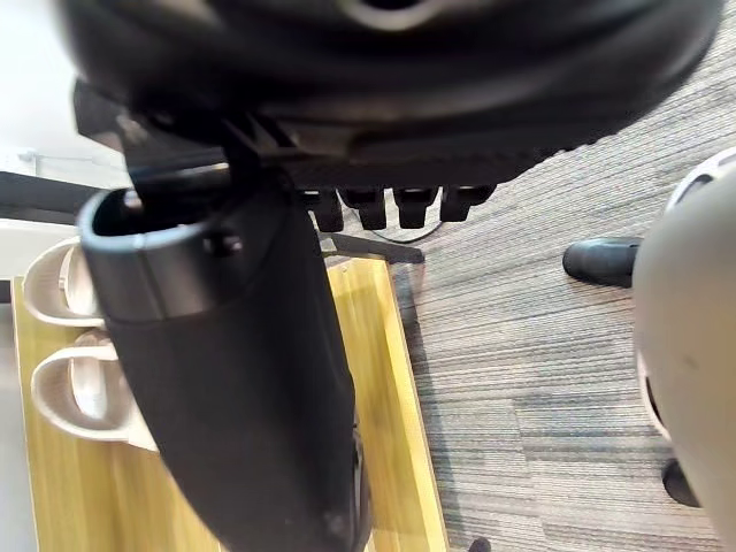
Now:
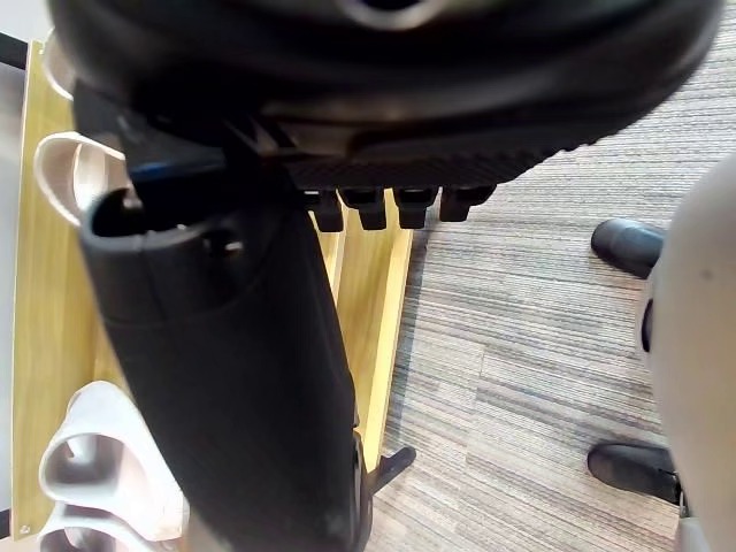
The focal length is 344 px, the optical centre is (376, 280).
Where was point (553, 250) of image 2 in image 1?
[534, 287]
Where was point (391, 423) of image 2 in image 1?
[451, 517]
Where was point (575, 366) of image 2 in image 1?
[607, 391]
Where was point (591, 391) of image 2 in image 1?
[635, 412]
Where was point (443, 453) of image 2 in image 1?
[517, 533]
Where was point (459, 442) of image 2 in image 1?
[529, 514]
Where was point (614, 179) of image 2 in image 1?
[559, 208]
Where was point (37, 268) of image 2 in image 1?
[48, 487]
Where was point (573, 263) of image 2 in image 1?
[558, 293]
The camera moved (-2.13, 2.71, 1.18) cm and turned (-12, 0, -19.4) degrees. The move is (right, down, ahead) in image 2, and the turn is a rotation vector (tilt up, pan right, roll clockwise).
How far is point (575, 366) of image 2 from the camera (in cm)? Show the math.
Match in image 1: (607, 391)
Lens distortion: small
Without the rotation = (607, 391) rotated by (12, 0, 19.4) degrees = (557, 381)
Parallax in x = 557 - 575 = -18 px
Pixels from centre = 557 - 376 = 181 px
Depth = (focal length * move right - pixels from centre * move ahead) / parallax = (344 * (-2.13) - 181 * 1.18) / (-18) = (-732.72 - 213.58) / (-18) = -946.3 / (-18) = 52.6 cm
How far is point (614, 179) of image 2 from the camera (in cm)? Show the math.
Match in image 1: (559, 208)
Lens distortion: small
Without the rotation = (559, 208) rotated by (12, 0, 19.4) degrees = (594, 200)
Parallax in y = 200 - 179 = 21 px
Pixels from centre = 200 - 280 = -80 px
Depth = (focal length * move down - pixels from centre * move ahead) / parallax = (344 * 2.71 - (-80) * 1.18) / 21 = (932.24 - (-94.4)) / 21 = 1026.64 / 21 = 48.9 cm
